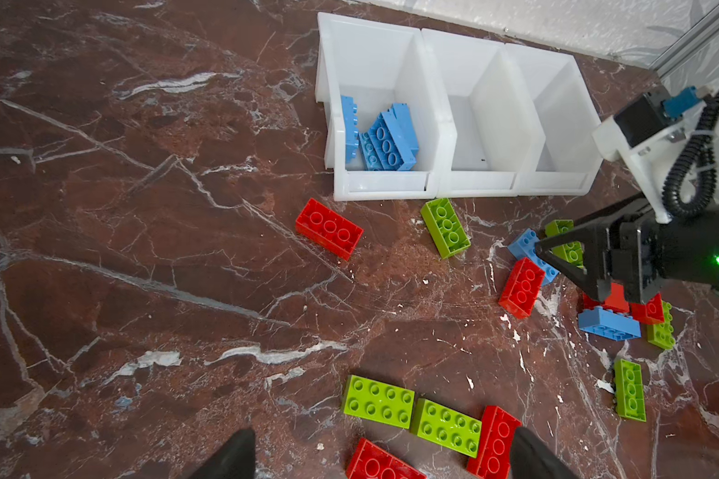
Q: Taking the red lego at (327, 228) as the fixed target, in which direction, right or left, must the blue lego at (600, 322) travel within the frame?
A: left
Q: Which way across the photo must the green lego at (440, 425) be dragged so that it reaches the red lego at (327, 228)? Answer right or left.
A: left
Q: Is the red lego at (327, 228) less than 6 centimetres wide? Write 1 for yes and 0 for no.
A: 1
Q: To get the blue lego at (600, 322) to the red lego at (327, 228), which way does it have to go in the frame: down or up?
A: up
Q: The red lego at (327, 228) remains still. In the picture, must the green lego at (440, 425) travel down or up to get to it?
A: up
